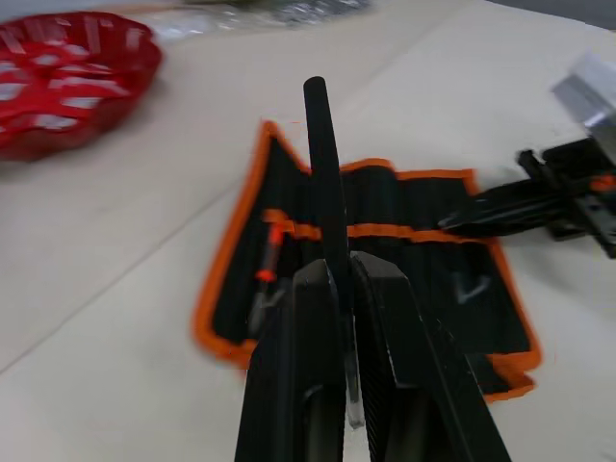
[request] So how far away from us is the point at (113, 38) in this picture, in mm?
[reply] 423 mm
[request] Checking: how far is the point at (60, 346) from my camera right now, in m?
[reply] 0.239 m
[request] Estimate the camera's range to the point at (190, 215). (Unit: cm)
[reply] 31.1 cm
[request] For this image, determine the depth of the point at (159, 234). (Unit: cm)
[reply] 29.9 cm
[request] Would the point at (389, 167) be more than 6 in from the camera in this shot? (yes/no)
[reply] Yes
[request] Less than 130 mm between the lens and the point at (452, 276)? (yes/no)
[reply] No
